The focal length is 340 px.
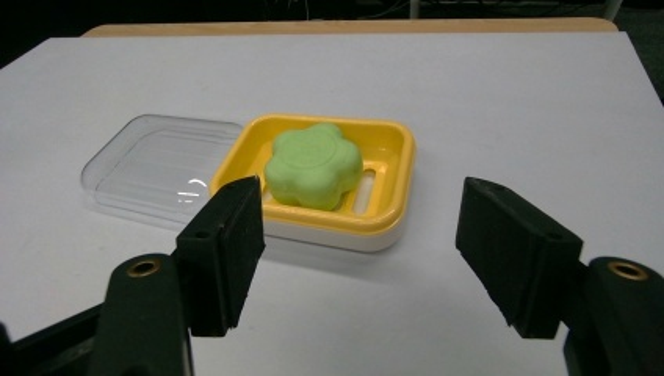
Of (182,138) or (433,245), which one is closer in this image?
(433,245)

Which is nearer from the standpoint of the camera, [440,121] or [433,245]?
[433,245]

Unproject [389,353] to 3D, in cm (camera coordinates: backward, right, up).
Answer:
(-18.0, 3.1, -8.8)

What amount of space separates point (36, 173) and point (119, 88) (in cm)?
13.8

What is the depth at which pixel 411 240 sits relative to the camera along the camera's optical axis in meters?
0.221

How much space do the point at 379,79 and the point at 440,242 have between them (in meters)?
0.194

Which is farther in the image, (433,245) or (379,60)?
(379,60)

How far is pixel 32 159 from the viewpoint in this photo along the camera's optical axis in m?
0.341

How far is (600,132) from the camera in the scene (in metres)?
0.259

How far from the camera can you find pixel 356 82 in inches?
13.65

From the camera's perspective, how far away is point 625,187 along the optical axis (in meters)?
0.226

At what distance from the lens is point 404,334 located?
185mm

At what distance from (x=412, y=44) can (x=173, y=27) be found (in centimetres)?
38.9

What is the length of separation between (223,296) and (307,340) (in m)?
0.135

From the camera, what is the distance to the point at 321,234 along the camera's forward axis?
0.675 feet

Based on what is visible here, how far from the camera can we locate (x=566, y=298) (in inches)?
2.73

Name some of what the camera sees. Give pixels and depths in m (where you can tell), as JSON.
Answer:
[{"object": "clear plastic lid", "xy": [152, 168]}, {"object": "green flower-shaped soap", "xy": [313, 165], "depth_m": 0.212}, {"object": "yellow soap dish", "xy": [395, 177], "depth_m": 0.225}]

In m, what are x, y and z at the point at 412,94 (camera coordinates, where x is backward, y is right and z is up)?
(-0.320, 0.076, 0.087)
